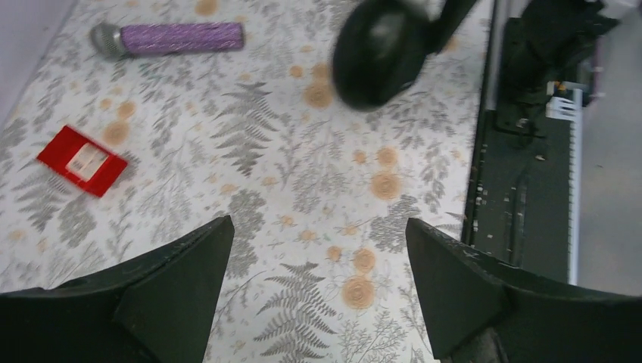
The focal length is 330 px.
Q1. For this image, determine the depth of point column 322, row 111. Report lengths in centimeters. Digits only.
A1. 48.8

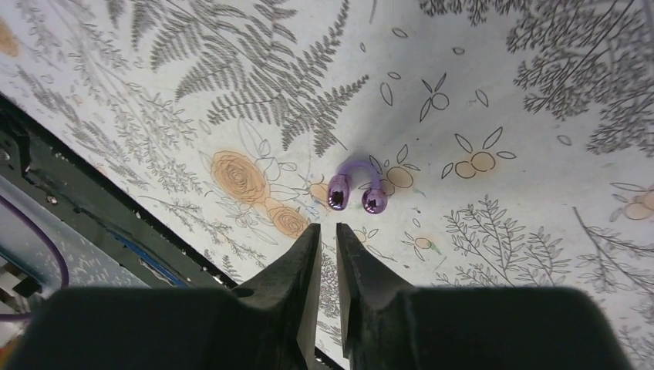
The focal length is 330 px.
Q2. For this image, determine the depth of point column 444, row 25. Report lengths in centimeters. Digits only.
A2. 11.2

